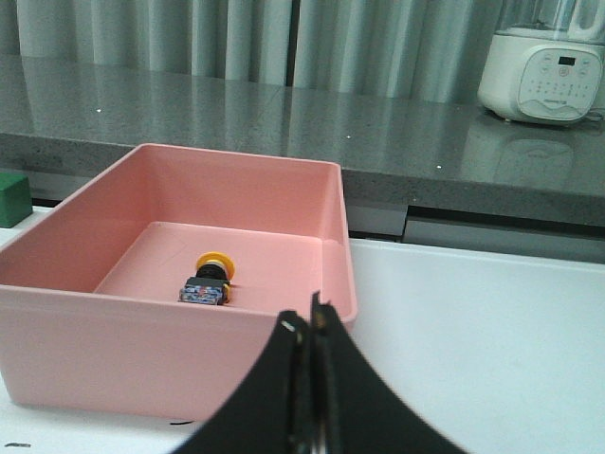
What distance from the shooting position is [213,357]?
30.0 centimetres

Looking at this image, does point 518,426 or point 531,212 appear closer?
point 518,426

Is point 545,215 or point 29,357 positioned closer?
point 29,357

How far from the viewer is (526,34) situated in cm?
92.3

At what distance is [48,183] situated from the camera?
1.963 ft

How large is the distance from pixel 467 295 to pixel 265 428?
1.632ft

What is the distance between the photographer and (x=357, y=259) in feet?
1.876

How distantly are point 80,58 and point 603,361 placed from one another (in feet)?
4.066

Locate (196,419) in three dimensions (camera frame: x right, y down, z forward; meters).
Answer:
(-0.074, 0.134, 0.330)

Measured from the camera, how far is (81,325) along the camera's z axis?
0.291 meters

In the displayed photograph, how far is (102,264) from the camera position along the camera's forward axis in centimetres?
46.7

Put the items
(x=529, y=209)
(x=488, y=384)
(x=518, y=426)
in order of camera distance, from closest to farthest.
(x=518, y=426)
(x=488, y=384)
(x=529, y=209)

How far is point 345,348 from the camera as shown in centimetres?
9.1

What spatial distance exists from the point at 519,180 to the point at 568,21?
1.700 feet

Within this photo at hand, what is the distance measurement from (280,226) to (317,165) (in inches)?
3.70

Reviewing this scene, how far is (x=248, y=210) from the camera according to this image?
0.588 metres

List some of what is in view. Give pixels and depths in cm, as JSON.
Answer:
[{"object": "button", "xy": [209, 279], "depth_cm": 43.5}, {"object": "pink bin", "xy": [171, 355], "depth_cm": 30.1}, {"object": "white appliance", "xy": [541, 71], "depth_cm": 89.8}]

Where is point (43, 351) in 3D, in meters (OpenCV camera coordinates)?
(-0.166, 0.080, 0.303)
